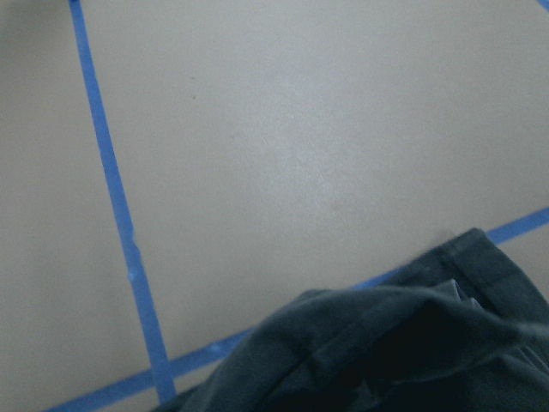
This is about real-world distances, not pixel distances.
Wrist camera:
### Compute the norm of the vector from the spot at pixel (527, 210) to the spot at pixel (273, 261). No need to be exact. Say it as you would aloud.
Seventeen centimetres

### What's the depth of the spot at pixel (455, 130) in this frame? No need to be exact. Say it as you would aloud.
Twenty-nine centimetres

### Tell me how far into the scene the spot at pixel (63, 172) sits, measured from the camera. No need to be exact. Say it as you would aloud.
Twenty-eight centimetres

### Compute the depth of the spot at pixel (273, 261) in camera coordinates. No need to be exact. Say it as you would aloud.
Twenty-five centimetres

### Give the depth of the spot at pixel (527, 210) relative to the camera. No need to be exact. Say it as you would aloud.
Twenty-six centimetres

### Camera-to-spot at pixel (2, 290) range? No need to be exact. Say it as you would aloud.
Twenty-four centimetres

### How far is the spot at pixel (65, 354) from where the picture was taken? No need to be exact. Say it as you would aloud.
Twenty-three centimetres

